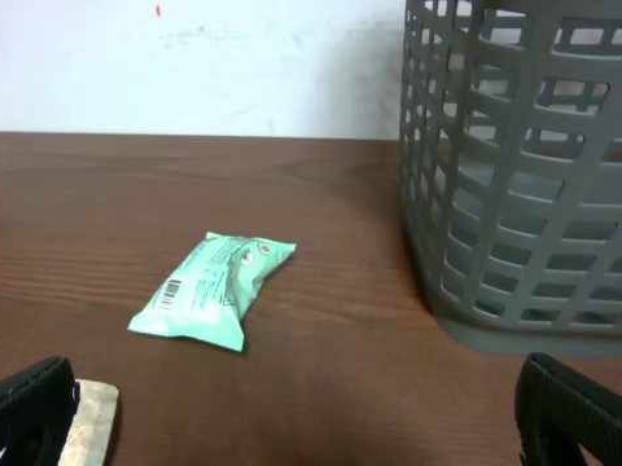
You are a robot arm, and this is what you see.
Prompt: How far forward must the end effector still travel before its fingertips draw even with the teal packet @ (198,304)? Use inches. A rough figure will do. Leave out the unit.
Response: 7

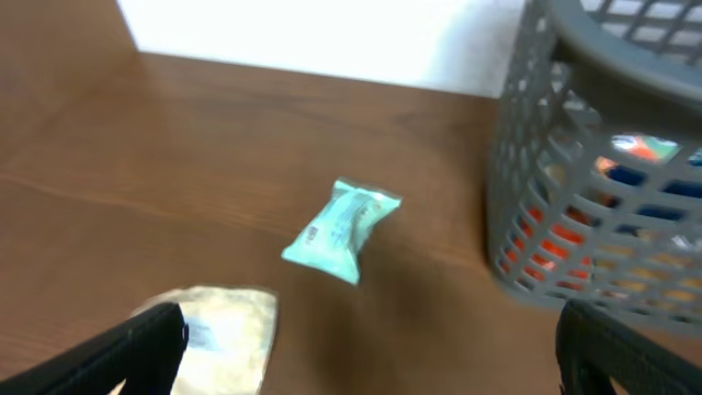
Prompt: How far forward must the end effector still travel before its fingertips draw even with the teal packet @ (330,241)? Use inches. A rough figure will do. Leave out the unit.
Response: 10

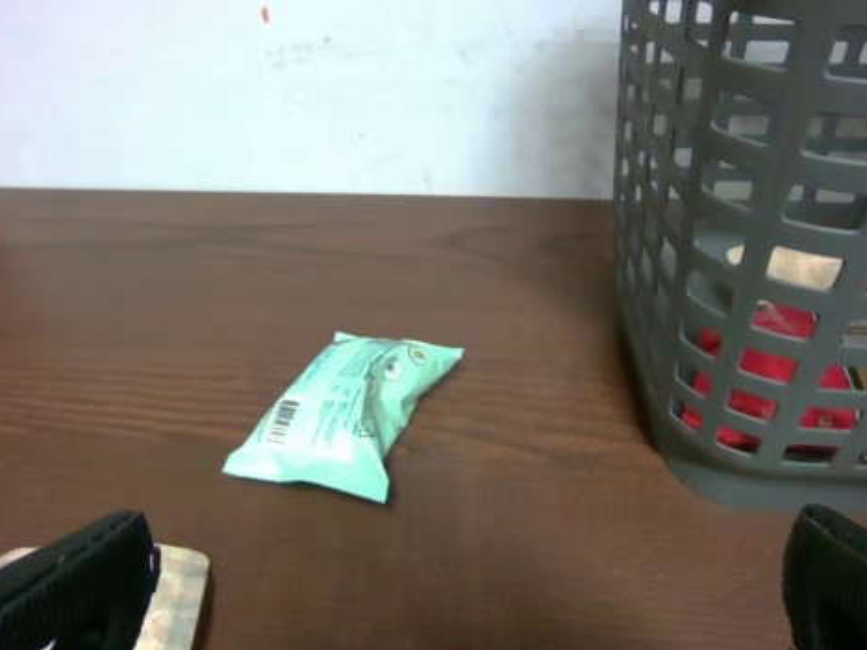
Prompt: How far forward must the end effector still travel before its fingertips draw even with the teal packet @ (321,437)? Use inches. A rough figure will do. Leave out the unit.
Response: 7

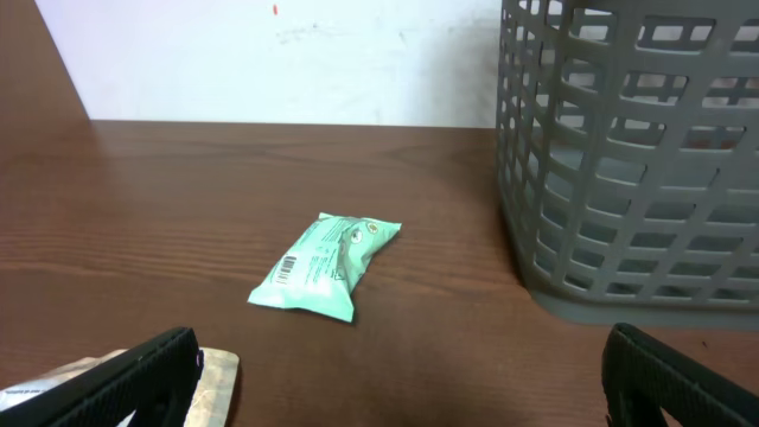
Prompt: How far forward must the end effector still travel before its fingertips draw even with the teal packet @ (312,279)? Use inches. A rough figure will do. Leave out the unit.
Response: 7

